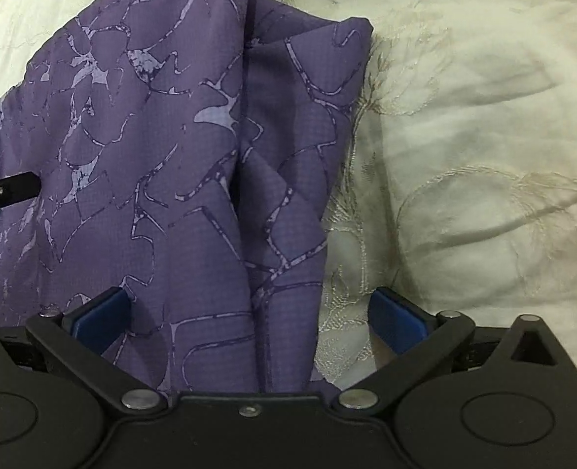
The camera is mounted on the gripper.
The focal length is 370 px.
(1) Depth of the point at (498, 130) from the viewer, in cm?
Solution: approx. 10.8 cm
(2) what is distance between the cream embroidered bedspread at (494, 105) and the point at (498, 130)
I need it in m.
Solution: approx. 0.009 m
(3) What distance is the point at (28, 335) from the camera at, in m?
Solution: approx. 0.073 m
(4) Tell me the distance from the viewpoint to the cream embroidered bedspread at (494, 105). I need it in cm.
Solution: approx. 10.8 cm
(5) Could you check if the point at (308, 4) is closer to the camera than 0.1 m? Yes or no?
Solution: no
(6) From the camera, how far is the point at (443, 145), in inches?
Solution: approx. 4.5 in
